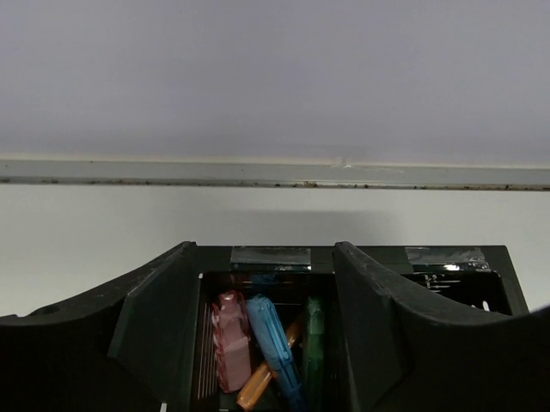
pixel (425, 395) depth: 63 millimetres.
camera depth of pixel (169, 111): 321 millimetres.
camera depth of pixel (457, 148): 368 millimetres.
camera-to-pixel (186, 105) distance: 314 millimetres.
